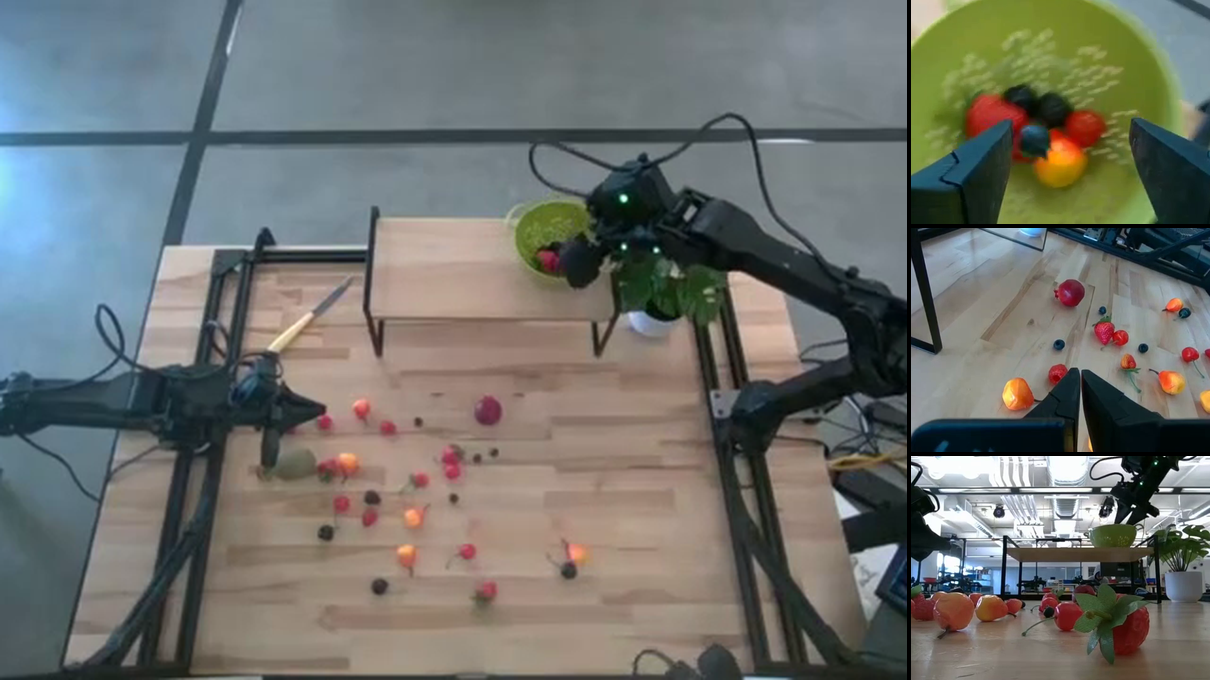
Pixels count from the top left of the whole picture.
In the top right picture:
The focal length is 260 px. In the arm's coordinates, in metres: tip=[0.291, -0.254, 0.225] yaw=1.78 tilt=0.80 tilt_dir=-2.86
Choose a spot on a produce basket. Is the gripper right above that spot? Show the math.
Produce basket: at (960, 66)
Going straight down, the gripper lands at: (1076, 155)
Gap right in the picture ~ -0.076 m
Gap up in the picture ~ 0.058 m
Picture right, in the arm's axes = (cos(yaw), sin(yaw)) = (cos(1.78), sin(1.78)) = (-0.208, 0.978)
Picture up, in the arm's axes = (-sin(yaw), cos(yaw)) = (-0.978, -0.208)
Move = gap right * picture right + gap up * picture up = -0.076 * (-0.208, 0.978) + 0.058 * (-0.978, -0.208) = (-0.041, -0.086) m
Target = tip + move = (0.291, -0.254) + (-0.041, -0.086) = (0.250, -0.340) m
Length of the move = sqrt((-0.041)**2 + (-0.086)**2) = 0.095 m
Lined up (within 0.02 m)? 0.095 >= 0.02, so no
